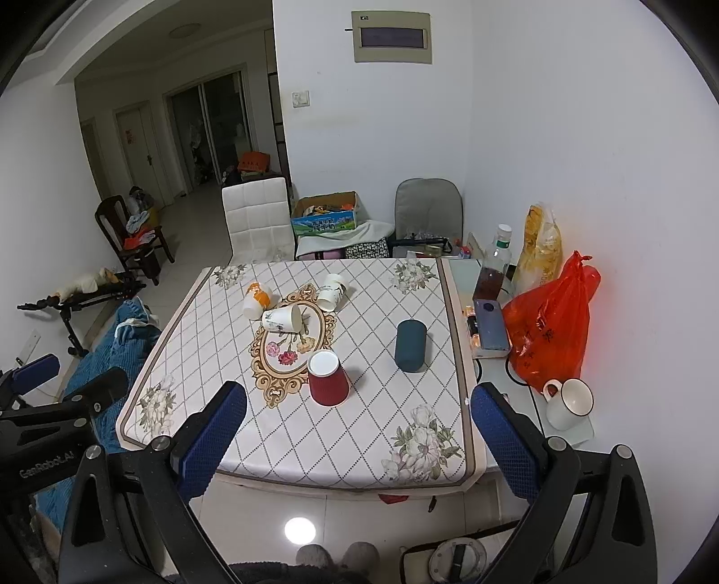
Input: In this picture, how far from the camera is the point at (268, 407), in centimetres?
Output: Around 55.9 centimetres
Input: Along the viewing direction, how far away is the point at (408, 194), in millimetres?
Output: Around 1444 millimetres
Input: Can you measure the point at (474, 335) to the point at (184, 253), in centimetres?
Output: Around 291.7 centimetres
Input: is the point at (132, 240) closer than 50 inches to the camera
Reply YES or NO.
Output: NO
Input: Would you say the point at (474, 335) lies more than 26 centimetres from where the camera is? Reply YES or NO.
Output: YES
